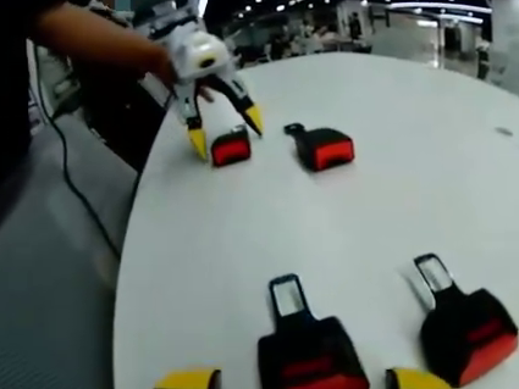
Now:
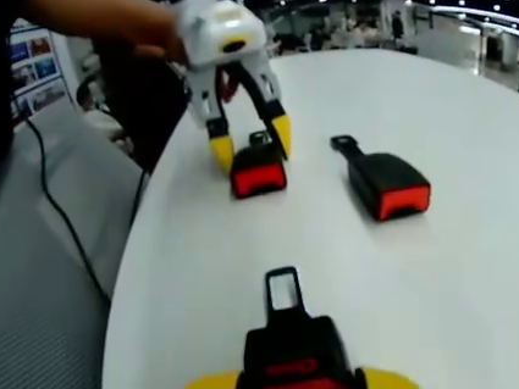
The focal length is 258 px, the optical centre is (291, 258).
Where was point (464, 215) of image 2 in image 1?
[387, 161]
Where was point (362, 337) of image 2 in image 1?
[306, 234]
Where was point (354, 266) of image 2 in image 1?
[299, 197]
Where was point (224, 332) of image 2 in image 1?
[208, 247]
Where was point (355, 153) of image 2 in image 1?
[301, 132]
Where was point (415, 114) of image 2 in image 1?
[358, 102]
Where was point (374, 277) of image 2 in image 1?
[313, 202]
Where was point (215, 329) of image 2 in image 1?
[202, 247]
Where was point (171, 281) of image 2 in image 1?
[167, 228]
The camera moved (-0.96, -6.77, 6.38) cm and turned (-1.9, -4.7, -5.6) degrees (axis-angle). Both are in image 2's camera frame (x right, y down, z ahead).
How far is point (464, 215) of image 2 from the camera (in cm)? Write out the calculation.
Same point in image 1: (387, 161)
Lens distortion: too large to triangulate
Depth by eye ≈ 18.3 cm
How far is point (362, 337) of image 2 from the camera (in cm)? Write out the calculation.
Same point in image 1: (306, 234)
Lens distortion: small
Corrected for the turn = (306, 234) rotated by (1.9, 4.7, 5.6) degrees = (330, 228)
Parallax in y = 228 - 337 = -109 px
Pixels from centre = 228 - 258 = -30 px
Depth = (focal length × move down - pixels from centre × move ahead) / parallax = (258 × (-6.77) - (-30) × 6.38) / (-109) = (-1746.66 - (-191.4)) / (-109) = -1555.26 / (-109) = 14.3 cm
